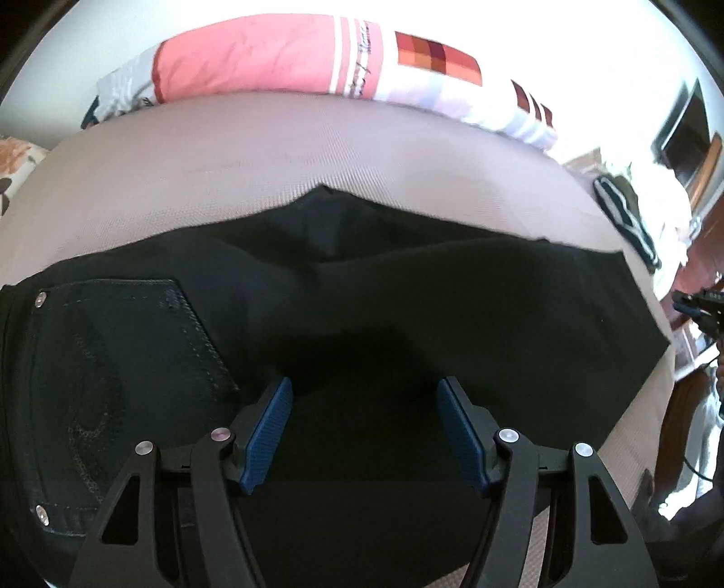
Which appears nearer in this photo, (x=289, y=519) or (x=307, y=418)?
(x=289, y=519)

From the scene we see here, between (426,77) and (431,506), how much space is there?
0.53 m

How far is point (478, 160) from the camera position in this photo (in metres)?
0.34

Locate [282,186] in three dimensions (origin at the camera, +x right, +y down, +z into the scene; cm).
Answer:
(-6.6, -9.7, 20.5)

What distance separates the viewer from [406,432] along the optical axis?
11.7cm

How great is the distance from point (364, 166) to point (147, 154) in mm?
243

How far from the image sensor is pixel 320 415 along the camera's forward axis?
11.5 centimetres

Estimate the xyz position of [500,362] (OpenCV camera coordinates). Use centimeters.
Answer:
(8.0, 3.3, 14.7)

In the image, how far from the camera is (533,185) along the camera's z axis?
0.36 m

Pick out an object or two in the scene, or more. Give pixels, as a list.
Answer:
- pink pillow (254, 59)
- stitched back pocket (122, 353)
- dark striped garment (625, 217)

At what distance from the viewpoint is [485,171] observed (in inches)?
12.76

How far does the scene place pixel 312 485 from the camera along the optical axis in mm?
96

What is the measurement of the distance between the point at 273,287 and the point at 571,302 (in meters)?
0.23

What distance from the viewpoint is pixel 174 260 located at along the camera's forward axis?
126mm

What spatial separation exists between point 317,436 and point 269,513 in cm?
4.1

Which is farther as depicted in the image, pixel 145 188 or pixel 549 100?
pixel 549 100

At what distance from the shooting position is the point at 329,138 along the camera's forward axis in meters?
0.27

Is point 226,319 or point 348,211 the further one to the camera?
point 348,211
